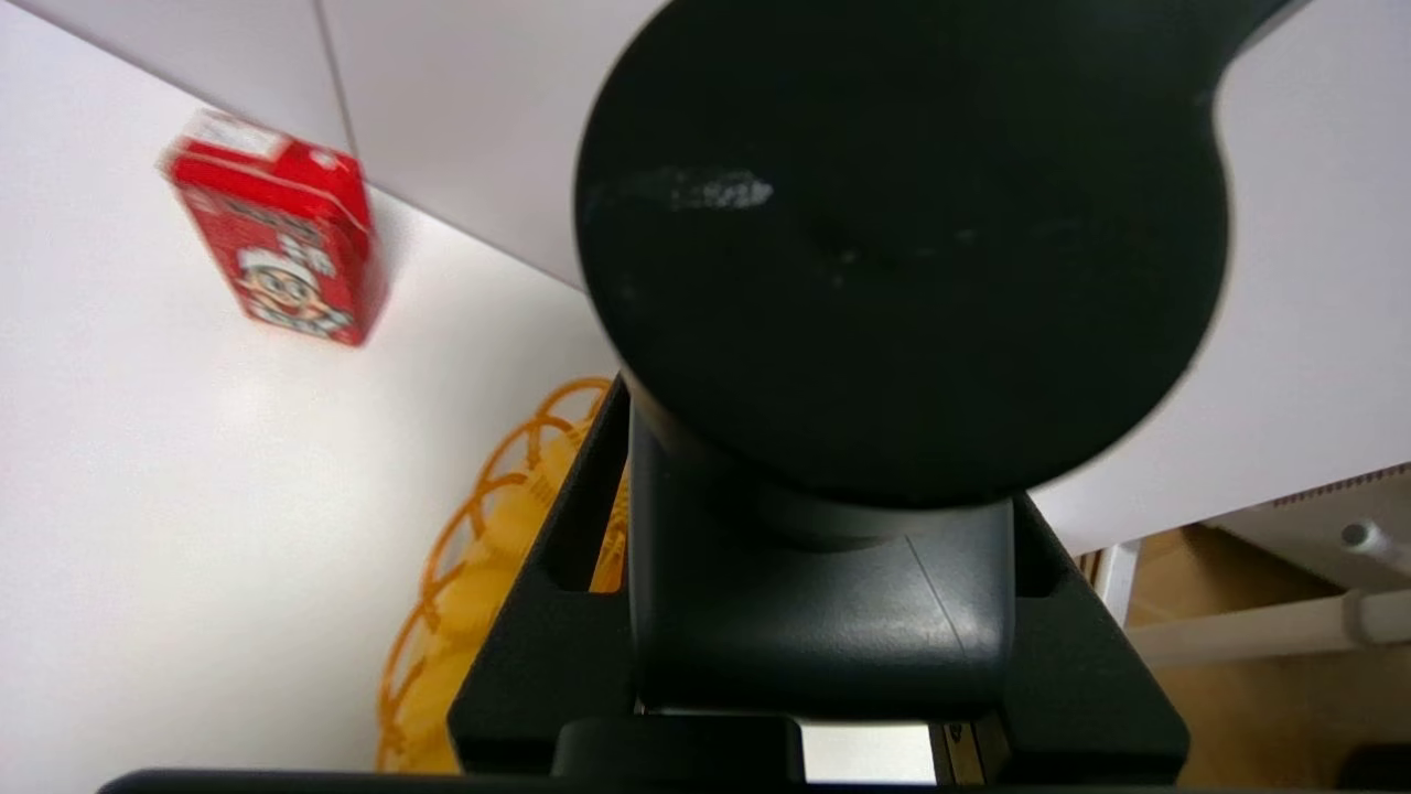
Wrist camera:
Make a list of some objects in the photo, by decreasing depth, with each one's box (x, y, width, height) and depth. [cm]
white pipe: [1128, 590, 283, 77]; 77.0 cm
yellow wicker basket: [377, 378, 249, 395]; 23.9 cm
red candy box: [161, 110, 225, 235]; 23.7 cm

